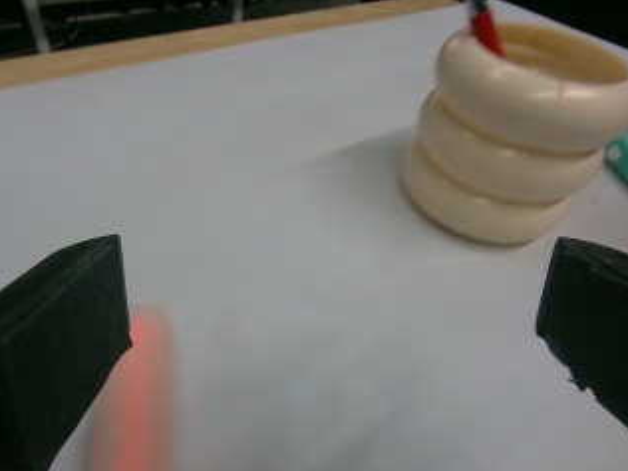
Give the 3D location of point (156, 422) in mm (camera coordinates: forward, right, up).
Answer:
(164, -62, -73)

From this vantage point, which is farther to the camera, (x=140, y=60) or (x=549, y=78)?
(x=140, y=60)

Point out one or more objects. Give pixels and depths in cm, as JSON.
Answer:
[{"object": "marker", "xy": [142, 394], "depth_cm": 17.2}, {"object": "pen", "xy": [483, 24], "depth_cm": 22.2}]

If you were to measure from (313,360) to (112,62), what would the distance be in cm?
36.3

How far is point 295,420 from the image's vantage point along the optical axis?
0.569 ft

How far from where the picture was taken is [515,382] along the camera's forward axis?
201 mm

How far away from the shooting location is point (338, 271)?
233 mm

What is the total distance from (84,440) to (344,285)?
5.28 inches

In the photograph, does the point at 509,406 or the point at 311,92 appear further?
the point at 311,92

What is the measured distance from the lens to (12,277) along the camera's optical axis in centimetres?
20.1

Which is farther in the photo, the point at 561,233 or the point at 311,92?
the point at 311,92

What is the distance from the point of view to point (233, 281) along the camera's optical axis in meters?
0.218

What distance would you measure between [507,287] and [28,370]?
0.774 feet

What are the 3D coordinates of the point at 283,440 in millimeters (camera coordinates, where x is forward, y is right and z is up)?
(167, -12, -80)

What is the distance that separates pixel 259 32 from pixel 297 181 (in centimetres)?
30.3

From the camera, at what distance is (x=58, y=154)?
270mm

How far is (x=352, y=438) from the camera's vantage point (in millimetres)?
172

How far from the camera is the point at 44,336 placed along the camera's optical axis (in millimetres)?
61
